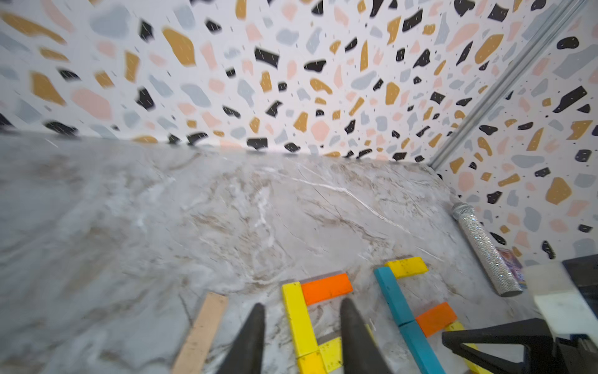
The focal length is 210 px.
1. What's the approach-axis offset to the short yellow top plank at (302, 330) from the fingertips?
11.7 centimetres
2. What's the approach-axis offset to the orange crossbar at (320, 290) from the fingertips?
17.2 centimetres
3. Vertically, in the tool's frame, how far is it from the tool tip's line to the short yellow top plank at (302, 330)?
20.0 centimetres down
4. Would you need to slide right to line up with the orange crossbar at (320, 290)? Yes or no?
yes
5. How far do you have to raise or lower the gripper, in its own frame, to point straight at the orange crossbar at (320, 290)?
19.1 centimetres down
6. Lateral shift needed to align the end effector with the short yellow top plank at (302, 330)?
1.0 centimetres to the right
